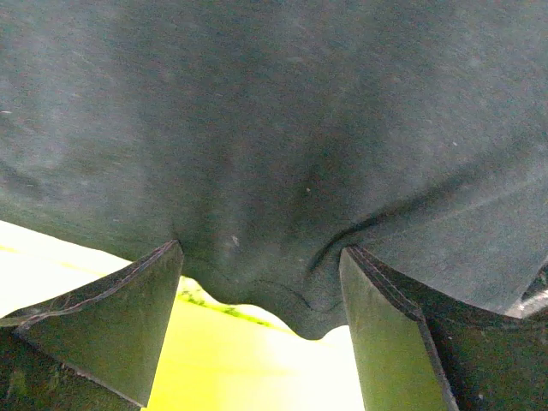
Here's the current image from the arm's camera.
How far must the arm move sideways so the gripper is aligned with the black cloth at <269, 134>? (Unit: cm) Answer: 0.4 centimetres to the right.
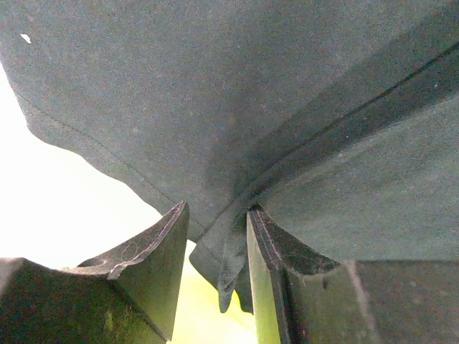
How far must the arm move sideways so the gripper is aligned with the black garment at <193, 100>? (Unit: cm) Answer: 1.2 centimetres to the left.
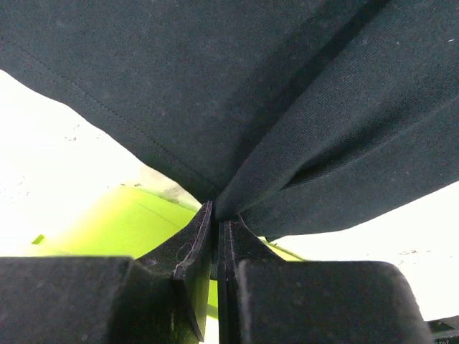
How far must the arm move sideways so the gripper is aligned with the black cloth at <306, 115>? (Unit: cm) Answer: 4.0 centimetres to the right.
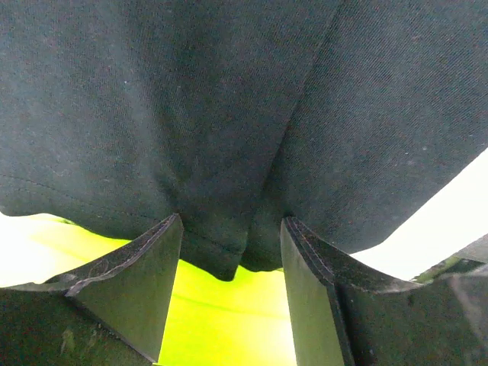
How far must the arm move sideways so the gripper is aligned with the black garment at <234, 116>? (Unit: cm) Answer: 0.2 centimetres to the right.
